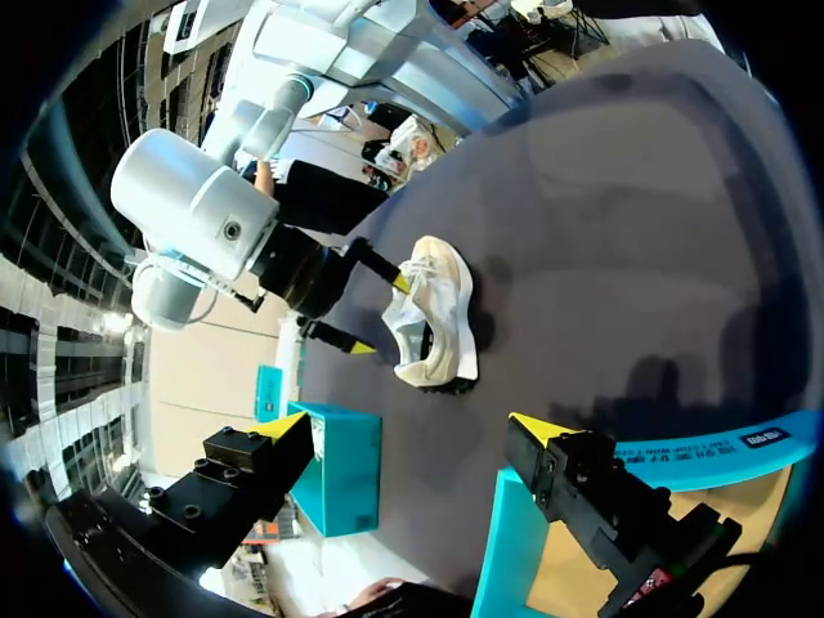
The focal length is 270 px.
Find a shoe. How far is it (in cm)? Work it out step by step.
Location: (435, 271)
Edge pixels: (382, 314), (467, 309)
Size in the image = sqrt((467 - 382)^2 + (314 - 309)^2) = 85 px
Actual size: about 13.6 cm
Distance = focal length * actual size / size in the image = 270 * 13.6 / 85 = 43.2 cm
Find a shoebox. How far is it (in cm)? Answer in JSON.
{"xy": [336, 492], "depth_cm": 47.9}
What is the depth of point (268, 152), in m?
0.49
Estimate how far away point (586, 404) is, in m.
0.27
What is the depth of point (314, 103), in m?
0.62
